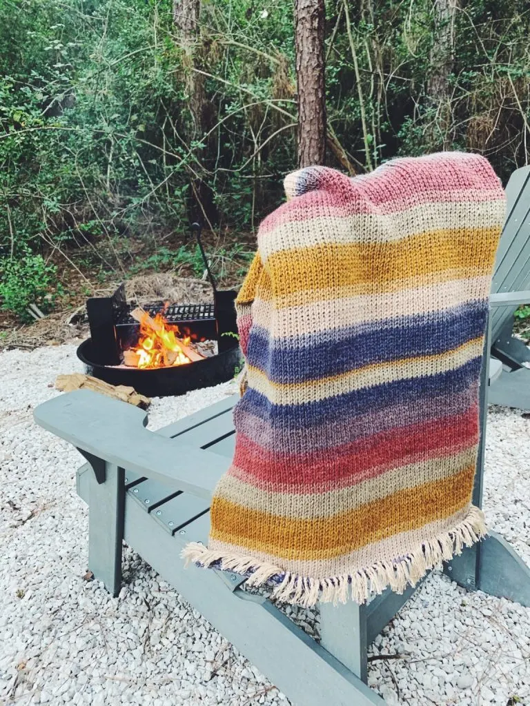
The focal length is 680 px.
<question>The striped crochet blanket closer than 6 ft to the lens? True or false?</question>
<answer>true</answer>
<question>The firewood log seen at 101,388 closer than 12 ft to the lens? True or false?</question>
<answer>true</answer>
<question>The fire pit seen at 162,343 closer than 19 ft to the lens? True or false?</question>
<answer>true</answer>
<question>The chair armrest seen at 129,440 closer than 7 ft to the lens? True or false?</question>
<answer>true</answer>
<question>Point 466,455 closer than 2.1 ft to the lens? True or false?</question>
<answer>false</answer>
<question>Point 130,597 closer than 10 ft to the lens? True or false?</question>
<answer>true</answer>
